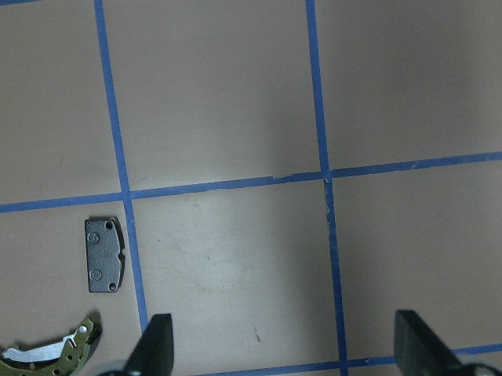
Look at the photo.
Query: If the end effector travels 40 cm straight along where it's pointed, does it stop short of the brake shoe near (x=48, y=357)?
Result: nope
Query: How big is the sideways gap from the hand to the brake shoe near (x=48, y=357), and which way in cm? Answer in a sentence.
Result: The arm's lateral step to align the jaws with the brake shoe near (x=48, y=357) is 26.4 cm to the left.
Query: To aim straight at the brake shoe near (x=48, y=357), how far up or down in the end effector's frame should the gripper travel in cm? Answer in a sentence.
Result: In the end effector frame, the vertical misalignment between the approach axis and the brake shoe near (x=48, y=357) is 17.9 cm down.
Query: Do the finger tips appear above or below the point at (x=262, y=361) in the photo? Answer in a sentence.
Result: The finger tips appear above the point at (x=262, y=361) in the photo.
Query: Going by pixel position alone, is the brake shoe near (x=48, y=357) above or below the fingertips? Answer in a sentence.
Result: In the camera image, the brake shoe near (x=48, y=357) is below the fingertips.
